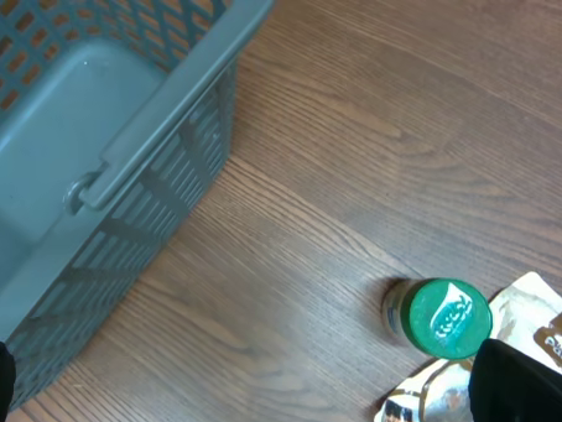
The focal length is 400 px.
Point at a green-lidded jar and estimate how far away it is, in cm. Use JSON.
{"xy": [435, 308], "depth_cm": 32.3}
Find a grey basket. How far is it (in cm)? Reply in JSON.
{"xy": [31, 119], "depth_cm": 44.5}
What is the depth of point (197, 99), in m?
0.203
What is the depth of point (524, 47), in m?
0.443
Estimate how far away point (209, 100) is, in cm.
25.4
